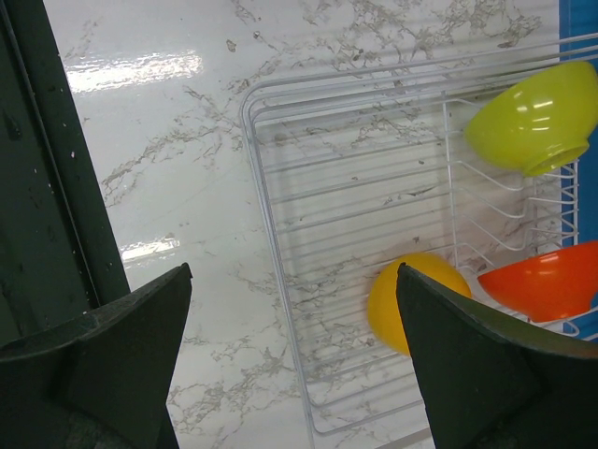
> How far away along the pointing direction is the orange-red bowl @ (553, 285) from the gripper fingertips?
8.3cm.
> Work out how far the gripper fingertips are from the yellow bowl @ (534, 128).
26.3cm.
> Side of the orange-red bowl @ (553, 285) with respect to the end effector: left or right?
Right.
